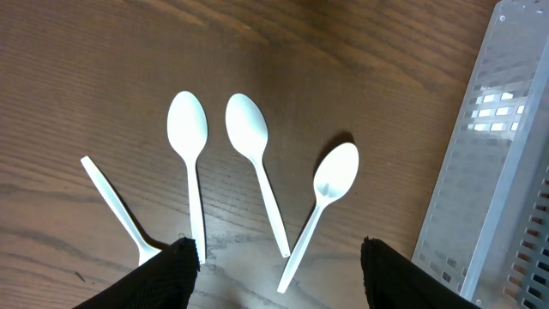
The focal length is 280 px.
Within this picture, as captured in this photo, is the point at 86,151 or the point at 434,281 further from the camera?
the point at 86,151

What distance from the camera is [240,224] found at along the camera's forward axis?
0.279m

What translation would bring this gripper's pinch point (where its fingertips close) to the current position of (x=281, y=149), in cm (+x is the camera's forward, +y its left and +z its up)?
(18.0, -0.6, 3.9)

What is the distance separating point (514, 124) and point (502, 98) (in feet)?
0.106

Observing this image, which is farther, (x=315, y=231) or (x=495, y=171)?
(x=315, y=231)

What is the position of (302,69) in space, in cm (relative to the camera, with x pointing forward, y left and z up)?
(26.9, -2.5, 8.2)

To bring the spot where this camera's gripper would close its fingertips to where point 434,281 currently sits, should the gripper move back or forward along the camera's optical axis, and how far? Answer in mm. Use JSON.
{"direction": "back", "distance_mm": 31}

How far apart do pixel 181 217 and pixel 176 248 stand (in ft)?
0.672

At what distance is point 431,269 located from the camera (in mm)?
264

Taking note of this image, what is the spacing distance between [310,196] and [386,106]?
0.118 metres

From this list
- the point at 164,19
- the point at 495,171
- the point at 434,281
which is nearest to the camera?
the point at 434,281

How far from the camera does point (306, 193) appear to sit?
28.1cm

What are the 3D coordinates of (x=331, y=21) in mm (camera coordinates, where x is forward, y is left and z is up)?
(267, -53, 128)

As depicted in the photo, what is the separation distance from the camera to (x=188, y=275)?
91mm

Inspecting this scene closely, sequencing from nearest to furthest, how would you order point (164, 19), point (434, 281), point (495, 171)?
point (434, 281) → point (495, 171) → point (164, 19)

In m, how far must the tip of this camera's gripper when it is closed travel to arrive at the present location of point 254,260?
0.203

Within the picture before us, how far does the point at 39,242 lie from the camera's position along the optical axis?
0.266m

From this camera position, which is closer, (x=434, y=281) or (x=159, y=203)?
(x=434, y=281)

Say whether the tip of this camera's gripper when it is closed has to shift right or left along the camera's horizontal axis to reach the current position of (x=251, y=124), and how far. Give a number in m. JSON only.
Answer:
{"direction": "left", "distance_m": 0.023}

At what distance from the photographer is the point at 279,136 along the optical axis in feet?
0.897

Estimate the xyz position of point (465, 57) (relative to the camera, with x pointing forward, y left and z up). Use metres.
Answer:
(0.280, -0.192, 0.099)

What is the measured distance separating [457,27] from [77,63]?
0.368 m

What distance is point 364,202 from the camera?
0.286 m

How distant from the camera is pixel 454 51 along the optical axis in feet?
0.914

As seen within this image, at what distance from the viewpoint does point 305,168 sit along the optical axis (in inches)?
10.96

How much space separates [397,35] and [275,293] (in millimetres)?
289
